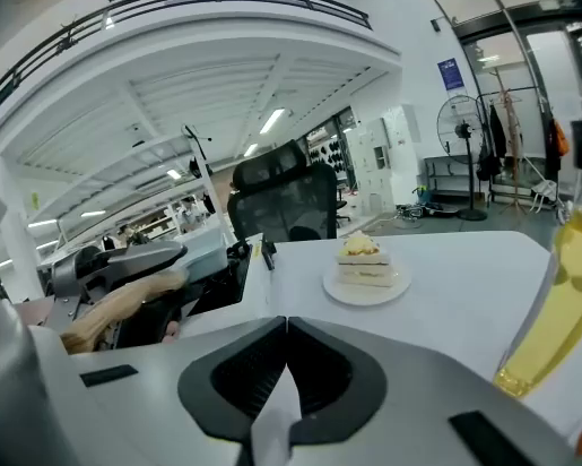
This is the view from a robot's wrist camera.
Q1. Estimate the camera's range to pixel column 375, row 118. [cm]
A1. From the viewpoint of this photo, pixel column 375, row 118 is 276.5 centimeters away.

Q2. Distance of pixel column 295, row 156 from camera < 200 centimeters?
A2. Yes.

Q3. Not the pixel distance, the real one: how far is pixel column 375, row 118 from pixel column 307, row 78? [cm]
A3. distance from pixel column 375, row 118 to pixel column 307, row 78 is roughly 147.9 centimeters

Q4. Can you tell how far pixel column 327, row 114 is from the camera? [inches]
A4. The range from the camera to pixel column 327, row 114 is 147.3 inches.

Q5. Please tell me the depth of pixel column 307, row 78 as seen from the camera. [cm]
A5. The camera sees pixel column 307, row 78 at a depth of 242.3 centimeters.

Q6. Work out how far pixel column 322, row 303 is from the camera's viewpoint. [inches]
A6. From the lens, pixel column 322, row 303 is about 10.1 inches away.

